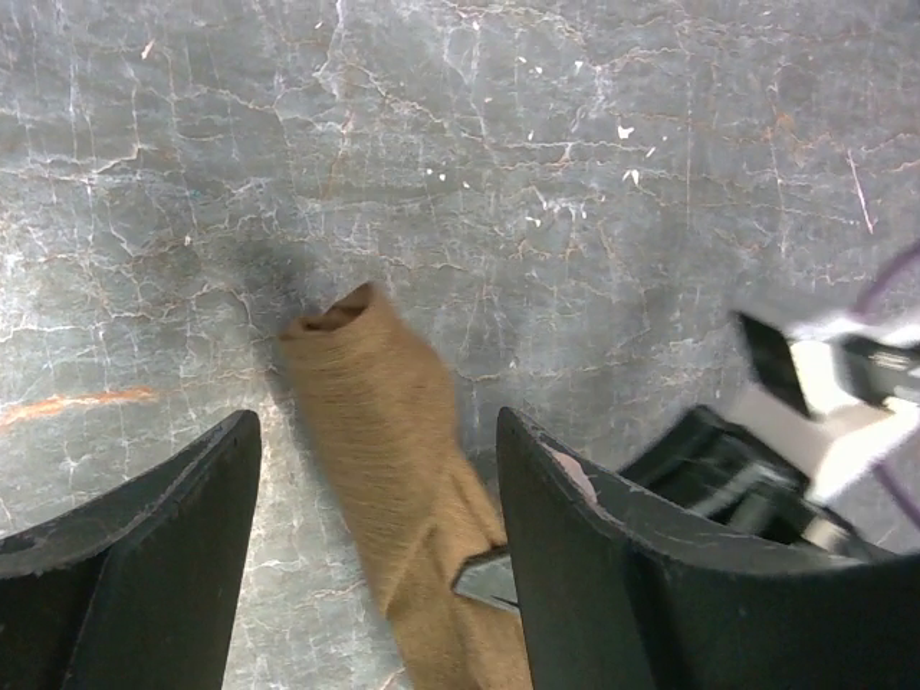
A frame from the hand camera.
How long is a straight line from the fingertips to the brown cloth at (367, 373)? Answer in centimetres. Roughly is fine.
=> 6
